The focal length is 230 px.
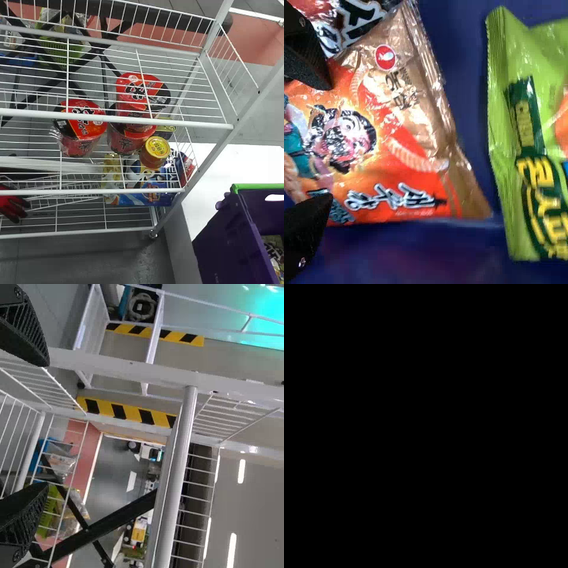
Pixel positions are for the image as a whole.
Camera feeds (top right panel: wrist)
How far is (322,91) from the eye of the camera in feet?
0.61

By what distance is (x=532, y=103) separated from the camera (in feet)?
0.42

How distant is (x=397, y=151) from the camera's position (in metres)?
0.19

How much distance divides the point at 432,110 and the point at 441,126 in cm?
1.4

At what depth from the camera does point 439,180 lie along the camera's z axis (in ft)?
0.63

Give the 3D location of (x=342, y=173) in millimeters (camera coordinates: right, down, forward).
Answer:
(-75, 28, 208)

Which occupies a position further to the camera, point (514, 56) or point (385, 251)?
point (385, 251)

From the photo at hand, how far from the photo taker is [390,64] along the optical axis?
0.16 metres

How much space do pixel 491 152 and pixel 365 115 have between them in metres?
0.10

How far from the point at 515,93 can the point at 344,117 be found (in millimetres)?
129

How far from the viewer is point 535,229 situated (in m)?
0.14

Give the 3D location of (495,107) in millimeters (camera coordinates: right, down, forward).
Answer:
(45, -22, 153)

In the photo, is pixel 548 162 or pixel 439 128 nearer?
pixel 548 162

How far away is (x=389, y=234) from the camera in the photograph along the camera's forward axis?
0.23 meters

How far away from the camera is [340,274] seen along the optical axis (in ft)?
0.62

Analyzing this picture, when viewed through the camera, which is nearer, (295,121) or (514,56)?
(514,56)

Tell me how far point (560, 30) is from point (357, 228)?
0.24 m

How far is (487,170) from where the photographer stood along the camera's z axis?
0.672 ft

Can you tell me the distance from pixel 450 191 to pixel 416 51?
113 mm

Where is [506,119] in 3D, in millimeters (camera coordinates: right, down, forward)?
(51, -14, 148)

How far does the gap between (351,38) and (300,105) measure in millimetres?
71
